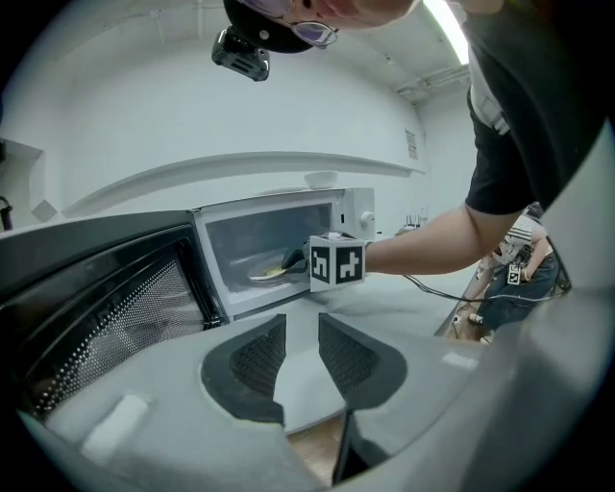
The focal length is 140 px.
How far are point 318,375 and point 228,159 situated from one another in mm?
1472

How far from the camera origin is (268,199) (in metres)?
0.274

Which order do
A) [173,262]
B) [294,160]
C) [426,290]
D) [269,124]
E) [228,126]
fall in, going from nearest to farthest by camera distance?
[173,262]
[426,290]
[228,126]
[269,124]
[294,160]

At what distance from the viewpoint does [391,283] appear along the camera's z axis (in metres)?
0.366

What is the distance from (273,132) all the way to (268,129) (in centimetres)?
5.1

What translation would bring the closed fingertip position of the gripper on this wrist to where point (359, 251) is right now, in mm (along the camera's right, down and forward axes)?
(74, -43, 97)

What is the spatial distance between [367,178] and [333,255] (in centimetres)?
204.9

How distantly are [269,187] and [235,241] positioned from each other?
970 mm

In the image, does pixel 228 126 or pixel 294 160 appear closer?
pixel 228 126

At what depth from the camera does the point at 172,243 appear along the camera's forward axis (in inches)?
5.80

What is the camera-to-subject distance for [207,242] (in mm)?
242

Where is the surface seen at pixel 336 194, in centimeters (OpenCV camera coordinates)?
(8.0, -12.2, 34.3)

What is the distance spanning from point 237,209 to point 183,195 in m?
1.245

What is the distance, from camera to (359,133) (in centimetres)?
150.9

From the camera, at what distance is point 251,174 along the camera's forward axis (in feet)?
4.009

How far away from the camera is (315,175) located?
0.364 metres

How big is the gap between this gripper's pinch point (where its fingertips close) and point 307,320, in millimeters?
206

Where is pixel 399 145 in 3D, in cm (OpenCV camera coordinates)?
(157.8, -164.2, 189.4)

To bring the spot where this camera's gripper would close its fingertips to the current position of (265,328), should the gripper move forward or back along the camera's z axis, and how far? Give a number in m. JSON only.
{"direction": "back", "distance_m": 0.029}

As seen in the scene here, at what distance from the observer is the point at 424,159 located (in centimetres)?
235.0

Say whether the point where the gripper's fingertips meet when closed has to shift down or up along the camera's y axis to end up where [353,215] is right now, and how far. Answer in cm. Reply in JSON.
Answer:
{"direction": "up", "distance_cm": 12.6}

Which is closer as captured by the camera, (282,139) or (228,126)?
(228,126)

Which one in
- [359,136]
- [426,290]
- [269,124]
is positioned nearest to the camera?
[426,290]

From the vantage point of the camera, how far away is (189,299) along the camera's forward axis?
0.174 metres

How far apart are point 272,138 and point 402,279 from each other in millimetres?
1413

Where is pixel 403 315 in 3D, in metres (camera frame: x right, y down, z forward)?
(0.209, 0.153, 0.256)

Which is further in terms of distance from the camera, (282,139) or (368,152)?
(368,152)
